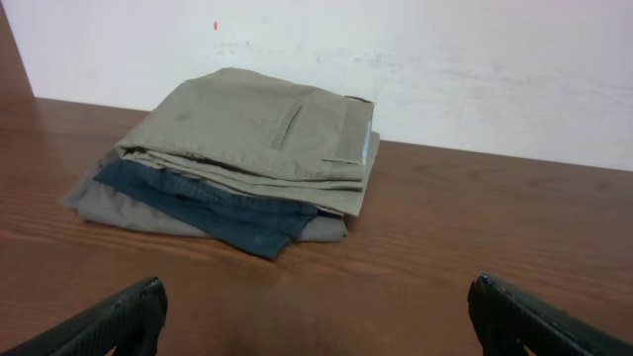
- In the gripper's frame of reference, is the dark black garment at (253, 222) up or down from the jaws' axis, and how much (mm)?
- Down by 117 millimeters
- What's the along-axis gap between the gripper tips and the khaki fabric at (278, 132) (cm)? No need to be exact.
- Around 33 centimeters
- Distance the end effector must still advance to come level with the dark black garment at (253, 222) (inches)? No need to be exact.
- Around 8 inches
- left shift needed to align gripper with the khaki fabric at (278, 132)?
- Yep
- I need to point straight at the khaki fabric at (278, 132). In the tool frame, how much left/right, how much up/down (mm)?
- Left by 53 millimeters; down by 58 millimeters
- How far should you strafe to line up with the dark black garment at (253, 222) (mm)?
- Left by 68 millimeters
